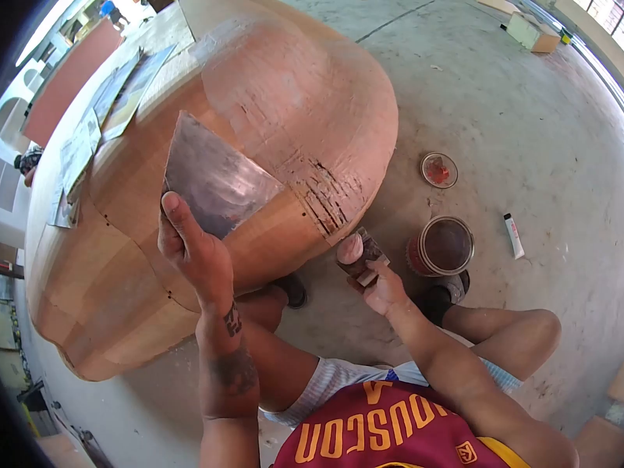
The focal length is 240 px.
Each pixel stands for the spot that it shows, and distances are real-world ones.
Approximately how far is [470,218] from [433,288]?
29.4 centimetres

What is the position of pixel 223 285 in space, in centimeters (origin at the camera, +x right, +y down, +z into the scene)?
(-9.3, 5.3, 23.4)

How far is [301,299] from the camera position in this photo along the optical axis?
73.7 cm

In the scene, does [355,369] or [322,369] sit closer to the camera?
[322,369]

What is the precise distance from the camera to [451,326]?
1.703 feet

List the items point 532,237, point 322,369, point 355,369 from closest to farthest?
point 322,369
point 355,369
point 532,237

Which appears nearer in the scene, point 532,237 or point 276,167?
point 276,167

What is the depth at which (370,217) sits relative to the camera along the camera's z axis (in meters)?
0.799

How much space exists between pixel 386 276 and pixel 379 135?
0.296m

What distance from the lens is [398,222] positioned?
30.65 inches

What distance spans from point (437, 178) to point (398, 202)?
0.581ft

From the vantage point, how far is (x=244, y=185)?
9.69 inches

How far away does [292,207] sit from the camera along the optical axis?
0.445 meters

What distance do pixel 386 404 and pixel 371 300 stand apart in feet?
0.745

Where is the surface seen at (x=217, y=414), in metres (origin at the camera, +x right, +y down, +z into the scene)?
(-0.142, 0.250, 0.246)

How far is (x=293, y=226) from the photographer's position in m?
0.463

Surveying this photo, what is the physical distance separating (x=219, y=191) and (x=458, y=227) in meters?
0.644

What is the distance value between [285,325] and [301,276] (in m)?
0.176

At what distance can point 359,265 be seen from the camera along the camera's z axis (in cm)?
49.9

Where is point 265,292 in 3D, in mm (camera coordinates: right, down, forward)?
(-126, 155, 615)

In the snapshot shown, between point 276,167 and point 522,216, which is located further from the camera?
point 522,216

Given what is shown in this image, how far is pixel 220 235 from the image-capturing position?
246 millimetres

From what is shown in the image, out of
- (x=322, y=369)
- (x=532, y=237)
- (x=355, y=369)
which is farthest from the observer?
(x=532, y=237)
